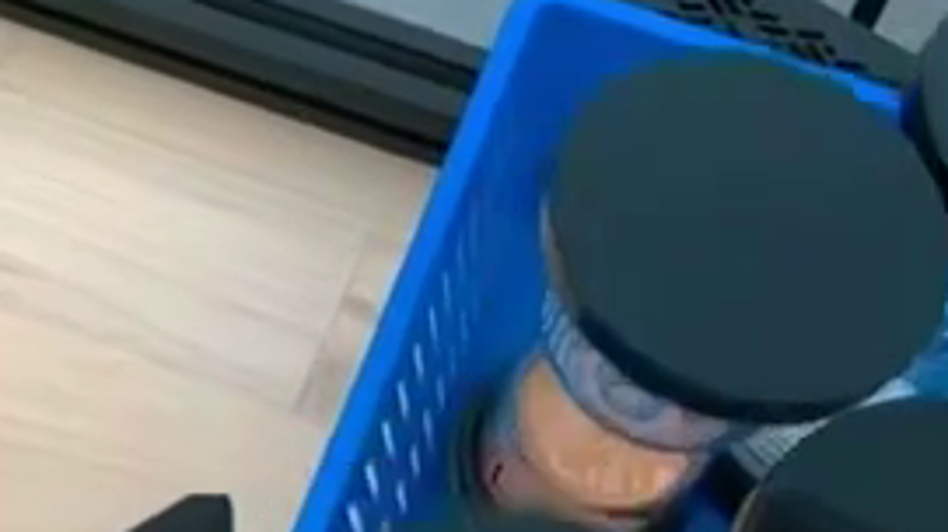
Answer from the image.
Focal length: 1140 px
1. Would you mind estimating how wide the top cap at column 746, row 211 is?
1.7 inches, roughly.
2. What is the distance between the camera and the top cap at column 746, row 211?
Around 4.7 inches.
